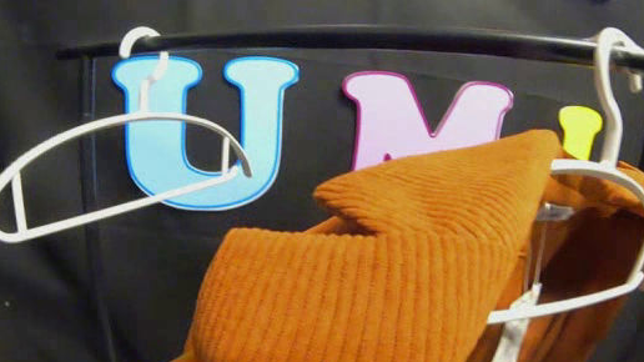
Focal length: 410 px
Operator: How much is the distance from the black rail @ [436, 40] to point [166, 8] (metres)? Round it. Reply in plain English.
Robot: Going straight from the black rail @ [436, 40] to point [166, 8] covers 0.57 metres.
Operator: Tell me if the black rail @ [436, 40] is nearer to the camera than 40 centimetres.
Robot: yes
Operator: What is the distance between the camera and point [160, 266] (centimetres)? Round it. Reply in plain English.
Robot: Measured from the camera, point [160, 266] is 73 centimetres away.
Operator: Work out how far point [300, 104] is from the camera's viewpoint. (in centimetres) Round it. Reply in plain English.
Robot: The estimated depth of point [300, 104] from the camera is 69 centimetres.
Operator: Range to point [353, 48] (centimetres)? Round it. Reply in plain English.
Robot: The distance between the lens and point [353, 48] is 26 centimetres.
